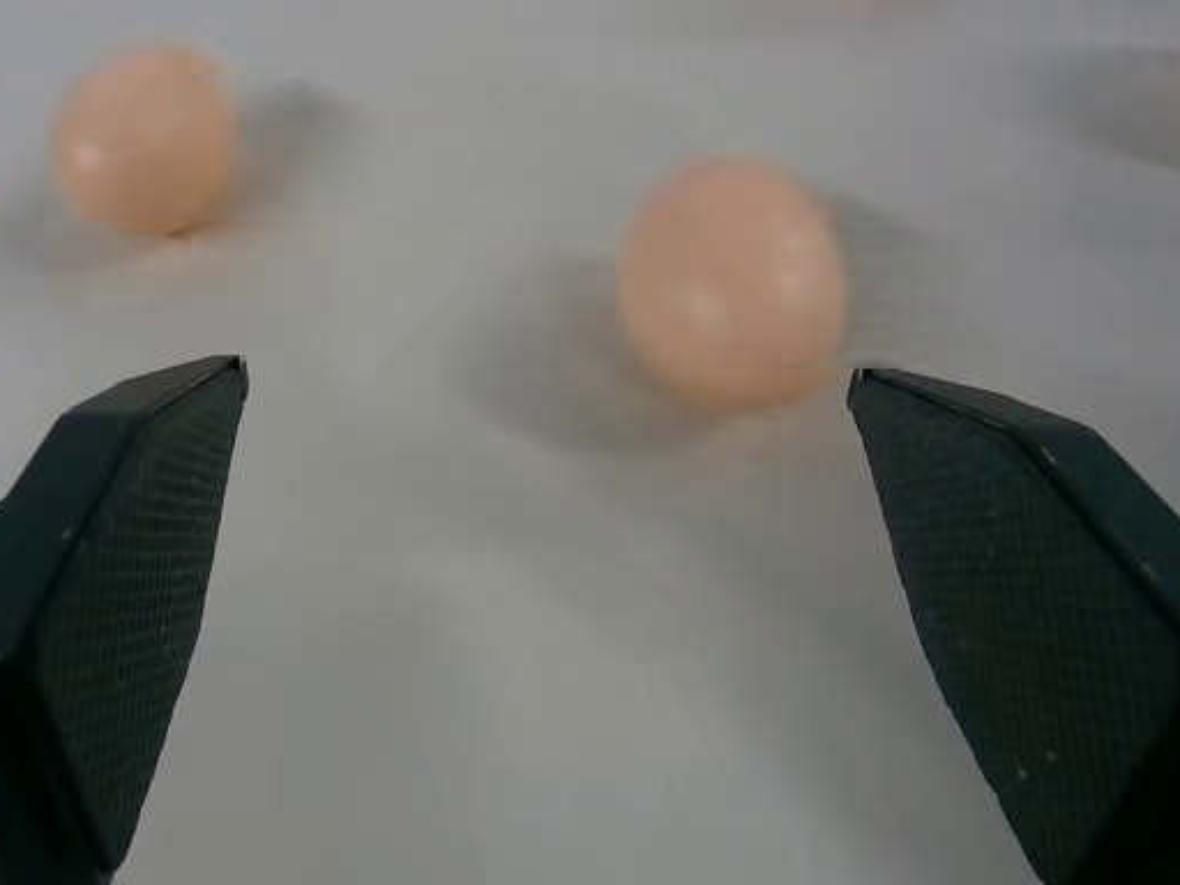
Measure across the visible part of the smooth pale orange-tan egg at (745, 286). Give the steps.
Actual size ≈ 3.9 cm
Edges: (618, 286), (846, 286)
Size in the image = 846 - 618 = 228 px
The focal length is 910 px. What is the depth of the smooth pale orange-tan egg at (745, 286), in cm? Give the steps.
Depth = focal length · actual size / size in the image = 910 · 3.9 / 228 = 15.6 cm
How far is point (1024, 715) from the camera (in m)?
0.071
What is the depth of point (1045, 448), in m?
0.073
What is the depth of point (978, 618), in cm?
7.8
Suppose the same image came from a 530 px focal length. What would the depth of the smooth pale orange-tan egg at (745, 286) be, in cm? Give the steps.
Depth = focal length · actual size / size in the image = 530 · 3.9 / 228 = 9.1 cm
